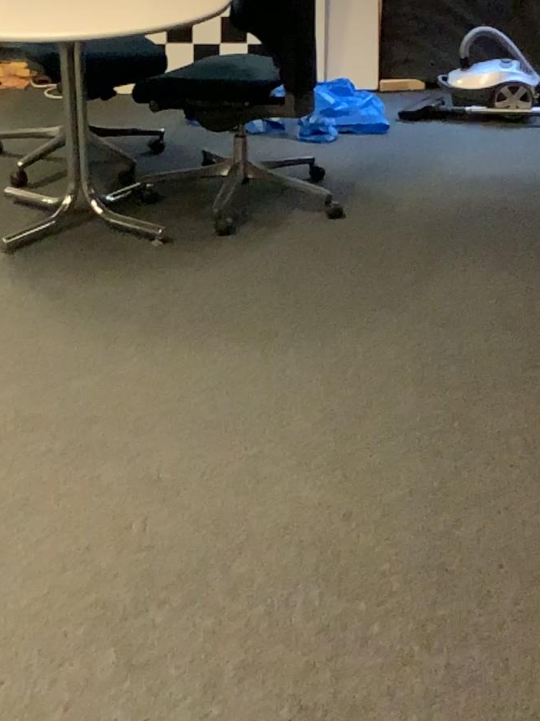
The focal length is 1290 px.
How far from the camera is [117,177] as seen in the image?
4478 mm

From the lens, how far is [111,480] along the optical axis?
2.78m

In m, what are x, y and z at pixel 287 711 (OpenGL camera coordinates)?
(0.03, -0.56, -2.18)

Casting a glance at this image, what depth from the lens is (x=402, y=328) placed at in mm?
3462

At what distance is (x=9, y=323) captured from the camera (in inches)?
136

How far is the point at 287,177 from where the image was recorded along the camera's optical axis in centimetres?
452

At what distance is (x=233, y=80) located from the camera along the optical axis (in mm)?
4205

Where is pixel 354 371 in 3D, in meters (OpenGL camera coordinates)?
(0.21, -0.02, -3.24)

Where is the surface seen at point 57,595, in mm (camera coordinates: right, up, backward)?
(-390, -426, -2426)

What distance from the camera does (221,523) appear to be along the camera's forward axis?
2.65 m

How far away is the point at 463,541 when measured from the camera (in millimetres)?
2612

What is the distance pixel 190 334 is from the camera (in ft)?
11.2
